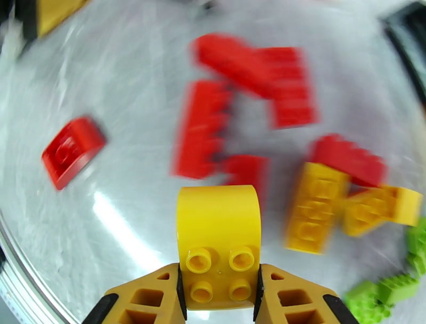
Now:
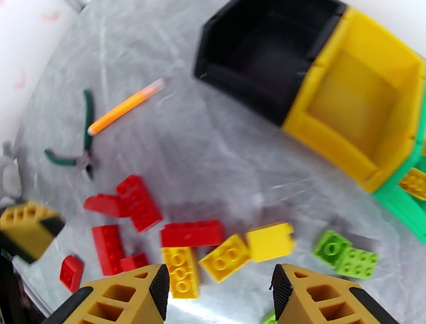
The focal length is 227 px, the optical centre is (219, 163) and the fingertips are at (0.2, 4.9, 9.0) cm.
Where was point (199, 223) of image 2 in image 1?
[370, 152]
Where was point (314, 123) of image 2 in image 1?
out of view
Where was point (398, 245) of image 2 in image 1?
out of view
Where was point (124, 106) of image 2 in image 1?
out of view
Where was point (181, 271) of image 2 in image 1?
[317, 208]
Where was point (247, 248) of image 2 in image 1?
[395, 204]
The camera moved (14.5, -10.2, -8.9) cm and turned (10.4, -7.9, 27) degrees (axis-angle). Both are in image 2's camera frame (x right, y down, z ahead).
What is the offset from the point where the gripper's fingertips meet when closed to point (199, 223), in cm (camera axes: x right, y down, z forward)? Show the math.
Match in image 1: (370, 152)
Lens distortion: too large to triangulate
Depth ≈ 22.4 cm
Right of the camera ≈ -2.0 cm
Down from the camera ≈ 6.1 cm
Offset = (right, down, depth) − fingertips = (-2.0, 6.1, 22.4) − (0.2, 4.9, 9.0) = (-2.2, 1.2, 13.4) cm
Between the fingers? no
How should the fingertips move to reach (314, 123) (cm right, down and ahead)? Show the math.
Match in image 1: out of view, so can't triangulate
Depth ≈ 19.7 cm
Right of the camera ≈ 9.0 cm
Down from the camera ≈ -3.8 cm
Offset = (right, down, depth) − fingertips = (9.0, -3.8, 19.7) − (0.2, 4.9, 9.0) = (8.8, -8.7, 10.7) cm
Between the fingers? no
